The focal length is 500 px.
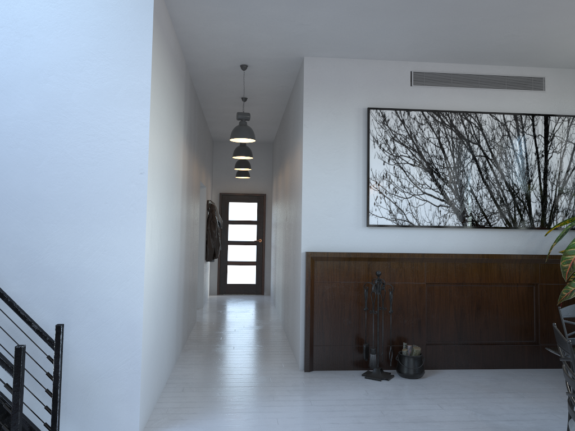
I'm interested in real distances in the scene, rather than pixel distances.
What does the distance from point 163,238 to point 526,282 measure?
3.86 meters

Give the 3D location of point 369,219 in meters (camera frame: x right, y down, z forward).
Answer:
(0.86, 0.26, 5.27)

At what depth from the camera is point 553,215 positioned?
5.45 m

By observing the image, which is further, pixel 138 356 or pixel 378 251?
pixel 378 251

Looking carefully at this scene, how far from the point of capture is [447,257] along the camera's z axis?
5.28 metres

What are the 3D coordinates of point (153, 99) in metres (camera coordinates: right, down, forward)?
(-0.99, -0.71, 3.67)

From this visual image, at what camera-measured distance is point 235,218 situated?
1084cm

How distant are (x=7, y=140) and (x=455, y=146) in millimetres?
4242

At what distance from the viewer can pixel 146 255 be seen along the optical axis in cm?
355

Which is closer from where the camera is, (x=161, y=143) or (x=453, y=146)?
(x=161, y=143)

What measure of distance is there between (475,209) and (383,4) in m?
2.49

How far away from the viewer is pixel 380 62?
542cm

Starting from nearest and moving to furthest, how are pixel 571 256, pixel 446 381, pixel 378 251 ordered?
1. pixel 571 256
2. pixel 446 381
3. pixel 378 251

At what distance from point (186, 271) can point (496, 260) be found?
3.60 meters

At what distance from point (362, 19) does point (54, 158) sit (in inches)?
110

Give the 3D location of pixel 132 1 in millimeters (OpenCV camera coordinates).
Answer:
(-1125, -1408, 3606)

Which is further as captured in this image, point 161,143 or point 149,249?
point 161,143

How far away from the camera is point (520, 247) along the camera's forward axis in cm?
543

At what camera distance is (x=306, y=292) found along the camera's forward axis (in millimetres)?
5122

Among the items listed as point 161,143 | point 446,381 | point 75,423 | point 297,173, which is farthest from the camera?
point 297,173

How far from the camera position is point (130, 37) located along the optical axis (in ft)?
11.8

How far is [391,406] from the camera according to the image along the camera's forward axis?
13.6ft

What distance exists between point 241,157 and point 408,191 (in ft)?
9.10
